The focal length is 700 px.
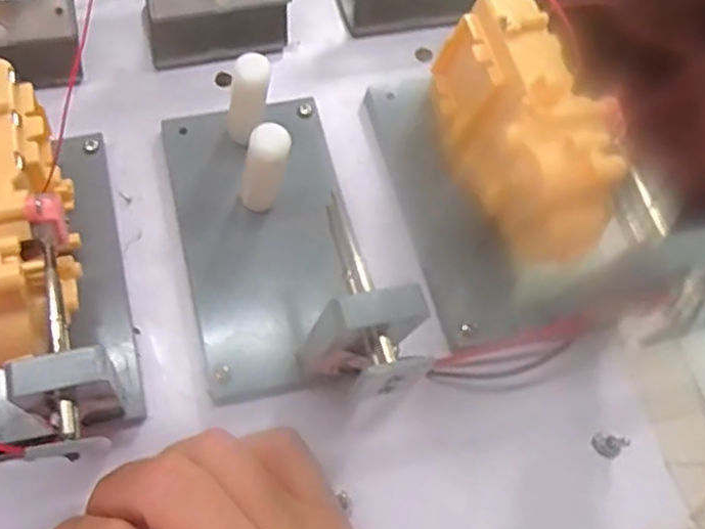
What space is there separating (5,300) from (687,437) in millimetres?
252

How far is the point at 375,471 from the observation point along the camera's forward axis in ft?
0.910

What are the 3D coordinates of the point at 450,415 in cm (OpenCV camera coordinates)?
(3.2, 5.3, 28.9)

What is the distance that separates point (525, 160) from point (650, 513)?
5.31 inches

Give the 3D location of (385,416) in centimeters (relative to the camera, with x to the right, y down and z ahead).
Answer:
(0.8, 5.4, 28.4)

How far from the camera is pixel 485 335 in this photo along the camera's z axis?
293mm

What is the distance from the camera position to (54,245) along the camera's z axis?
0.203 metres

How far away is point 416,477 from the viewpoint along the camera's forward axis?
0.280 metres

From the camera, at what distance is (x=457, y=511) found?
27.9 centimetres

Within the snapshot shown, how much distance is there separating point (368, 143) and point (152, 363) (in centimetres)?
13.7

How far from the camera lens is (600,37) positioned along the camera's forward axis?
1.121 feet

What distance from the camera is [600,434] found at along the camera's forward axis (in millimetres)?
299

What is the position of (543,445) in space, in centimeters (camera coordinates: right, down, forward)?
(6.5, 6.3, 29.4)

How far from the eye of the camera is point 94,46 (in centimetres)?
30.1

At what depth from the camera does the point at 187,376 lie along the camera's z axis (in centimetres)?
27.1
